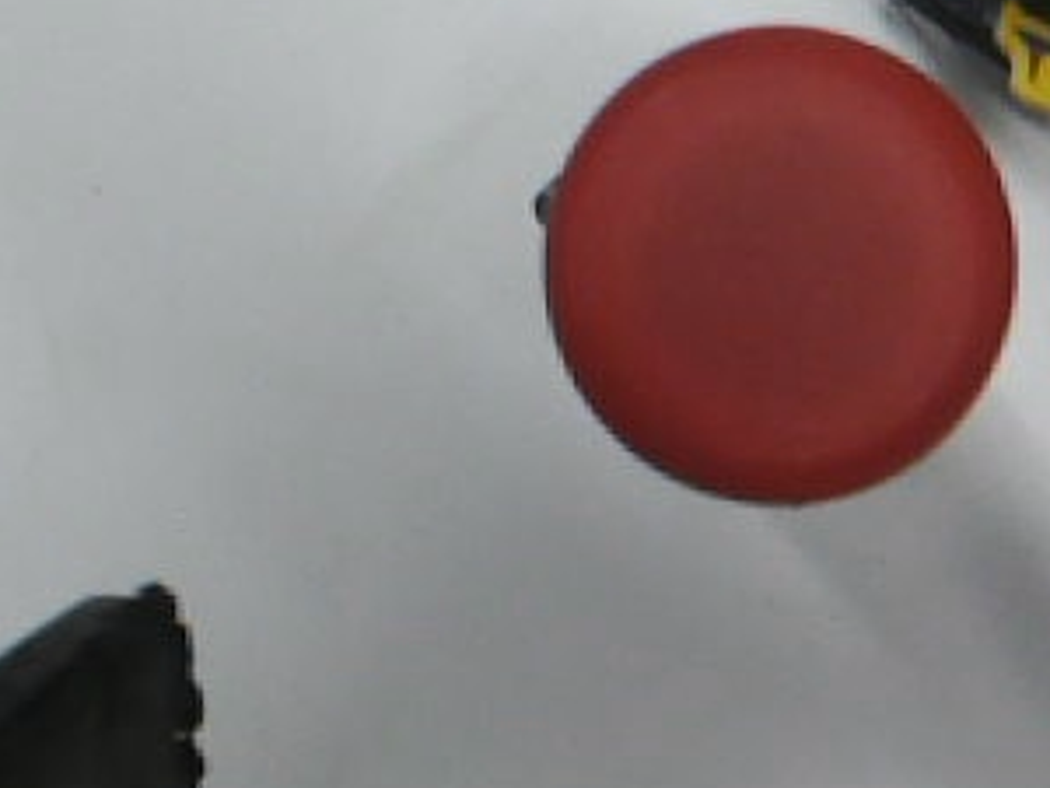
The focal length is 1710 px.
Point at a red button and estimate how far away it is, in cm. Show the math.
Location: (775, 218)
Opposite edges: (780, 29), (780, 499)
Apparent size = 499 - 29 = 470 px
True size ~ 3.8 cm
Distance from the camera = focal length * true size / apparent size = 1710 * 3.8 / 470 = 13.8 cm
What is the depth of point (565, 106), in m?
0.210
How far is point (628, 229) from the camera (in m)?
0.136
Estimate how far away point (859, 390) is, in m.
0.136
